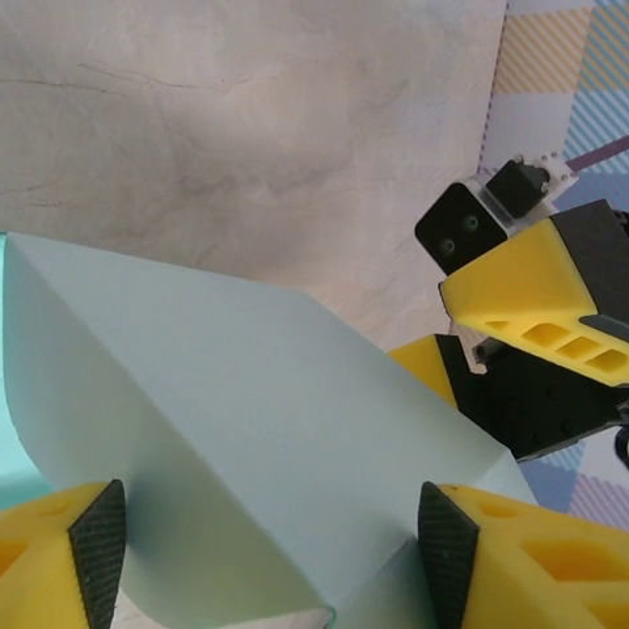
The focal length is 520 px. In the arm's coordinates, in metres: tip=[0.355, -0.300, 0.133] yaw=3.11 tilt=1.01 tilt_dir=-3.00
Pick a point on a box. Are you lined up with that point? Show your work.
Box: pixel (250, 419)
Where the gripper would land if it went straight down: (273, 510)
Gap right in the image ≈ 0.012 m (measured parallel to the ground, though from here the point appears left of the landing spot)
Gap up in the image ≈ 0.009 m
Image right, in the arm's axes = (cos(yaw), sin(yaw)) = (cos(3.11), sin(3.11)) = (-1.000, 0.032)
Image up, in the arm's axes = (-sin(yaw), cos(yaw)) = (-0.032, -1.000)
Move = gap right · image right + gap up · image up = 0.012 · (-1.000, 0.032) + 0.009 · (-0.032, -1.000) = (-0.012, -0.009) m
Goal = tip + move = (0.355, -0.300) + (-0.012, -0.009) = (0.343, -0.309) m
Length of the move = √((-0.012)² + (-0.009)²) = 0.015 m
Lined up (within 0.02 m)? 0.015 < 0.02, so yes
